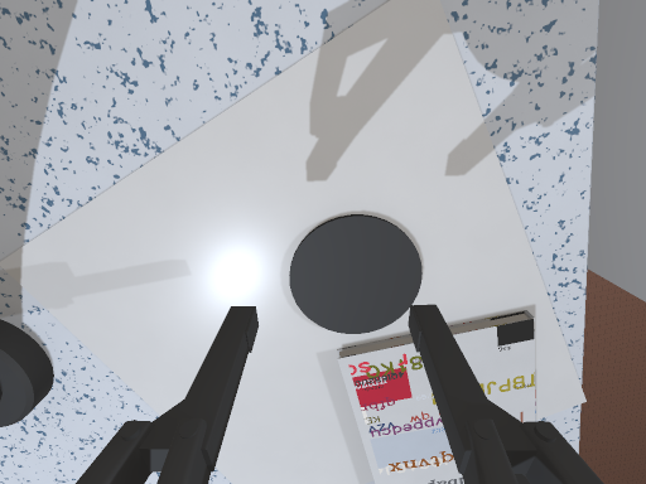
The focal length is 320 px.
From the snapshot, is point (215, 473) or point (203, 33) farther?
point (215, 473)

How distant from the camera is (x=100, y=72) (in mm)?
167

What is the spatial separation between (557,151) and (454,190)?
60 mm

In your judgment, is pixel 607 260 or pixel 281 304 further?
pixel 607 260

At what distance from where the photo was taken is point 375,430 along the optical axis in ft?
0.821

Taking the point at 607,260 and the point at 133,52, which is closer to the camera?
the point at 133,52

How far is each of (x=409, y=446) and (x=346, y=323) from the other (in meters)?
0.128

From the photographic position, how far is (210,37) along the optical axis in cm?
16.1

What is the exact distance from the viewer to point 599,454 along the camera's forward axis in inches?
56.31

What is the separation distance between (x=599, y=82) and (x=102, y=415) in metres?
0.870

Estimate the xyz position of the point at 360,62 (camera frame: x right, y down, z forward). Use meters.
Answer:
(0.019, -0.093, 0.164)

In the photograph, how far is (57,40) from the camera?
161mm

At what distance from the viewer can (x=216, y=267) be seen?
208mm

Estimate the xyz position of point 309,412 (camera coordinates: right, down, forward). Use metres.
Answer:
(-0.011, 0.138, 0.256)

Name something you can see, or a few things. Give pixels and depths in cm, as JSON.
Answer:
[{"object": "book", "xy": [409, 402], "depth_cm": 23.9}, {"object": "coaster", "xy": [355, 274], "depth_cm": 20.5}]

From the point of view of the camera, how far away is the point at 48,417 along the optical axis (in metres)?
0.258

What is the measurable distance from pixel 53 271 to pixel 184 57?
0.162 metres

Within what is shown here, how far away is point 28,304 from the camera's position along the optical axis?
0.219 m
